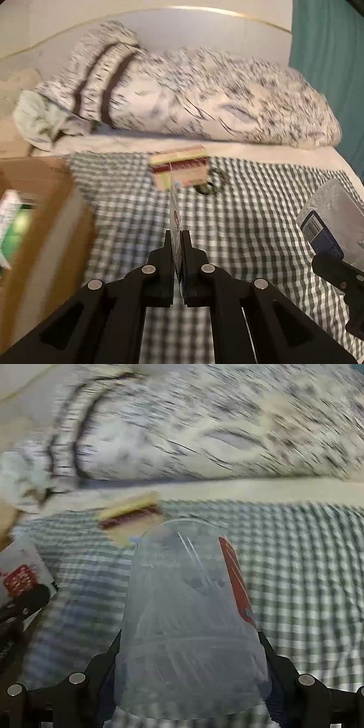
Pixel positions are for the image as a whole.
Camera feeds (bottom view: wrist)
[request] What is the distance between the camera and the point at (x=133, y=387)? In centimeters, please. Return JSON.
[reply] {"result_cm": 49.7}
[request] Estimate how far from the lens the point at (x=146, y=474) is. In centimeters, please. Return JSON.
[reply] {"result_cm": 47.6}
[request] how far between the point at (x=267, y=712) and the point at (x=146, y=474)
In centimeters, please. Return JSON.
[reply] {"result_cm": 47.1}
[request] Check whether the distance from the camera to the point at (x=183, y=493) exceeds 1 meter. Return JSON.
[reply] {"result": false}
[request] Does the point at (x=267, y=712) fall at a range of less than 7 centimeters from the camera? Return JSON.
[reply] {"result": false}
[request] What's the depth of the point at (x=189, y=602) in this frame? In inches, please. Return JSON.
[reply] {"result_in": 3.3}
